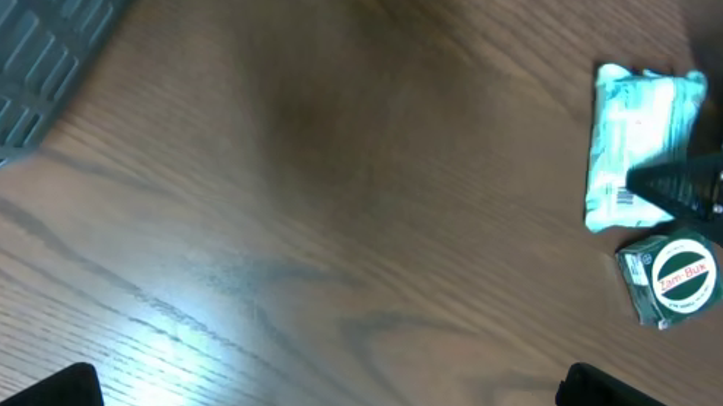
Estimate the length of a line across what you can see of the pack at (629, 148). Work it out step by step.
Real size ≈ 7.4 cm
Edge pixels: (590, 146), (683, 153)
Apparent size = sqrt((683 - 590)^2 + (153 - 146)^2) = 93 px
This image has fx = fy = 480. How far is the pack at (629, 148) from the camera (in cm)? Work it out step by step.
Distance from the camera = focal length * real size / apparent size = 480 * 7.4 / 93 = 38.2 cm
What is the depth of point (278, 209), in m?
0.332
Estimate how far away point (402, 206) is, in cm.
34.5
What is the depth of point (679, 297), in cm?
35.3
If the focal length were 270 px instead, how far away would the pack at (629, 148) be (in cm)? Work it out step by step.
Distance from the camera = focal length * real size / apparent size = 270 * 7.4 / 93 = 21.5 cm
